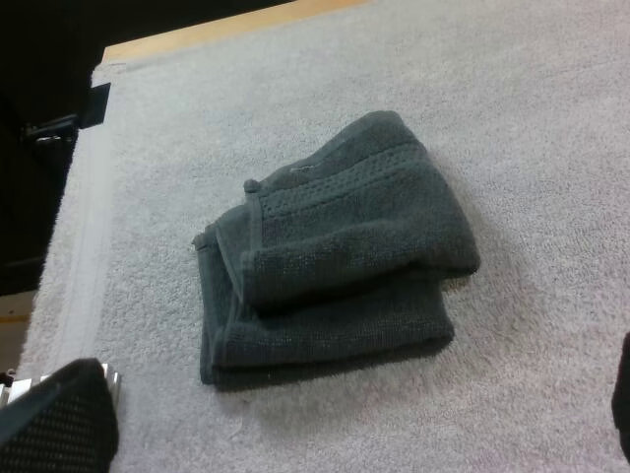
The surface at (615, 304) lies at roughly 0.329 m from the camera.
From where the picture was taken, the surface at (144, 99) is about 0.569 m away.
The distance from the camera to the surface at (534, 77) comes out to 0.474 m.
From the viewpoint of this photo, the surface at (225, 226) is 0.396 m away.
